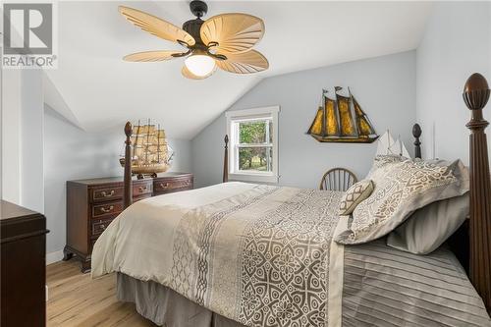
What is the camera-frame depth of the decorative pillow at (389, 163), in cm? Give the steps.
Edges: (366, 178), (405, 156)
Real size across the line of sight ~ 37.7 cm
Size in pixels = sqrt((405 - 366)**2 + (178 - 156)**2) = 45 px
Focal length ~ 230 px
Depth = focal length * real size / size in pixels = 230 * 37.7 / 45 = 192.7 cm
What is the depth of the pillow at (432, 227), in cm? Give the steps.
Edges: (400, 250), (468, 193)
Real size across the line of sight ~ 34.7 cm
Size in pixels = sqrt((468 - 400)**2 + (250 - 193)**2) = 89 px
Depth = focal length * real size / size in pixels = 230 * 34.7 / 89 = 89.7 cm
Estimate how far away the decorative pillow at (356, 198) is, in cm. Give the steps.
Edges: (338, 213), (372, 180)
Real size across the line of sight ~ 28.2 cm
Size in pixels = sqrt((372 - 338)**2 + (213 - 180)**2) = 47 px
Depth = focal length * real size / size in pixels = 230 * 28.2 / 47 = 138.0 cm
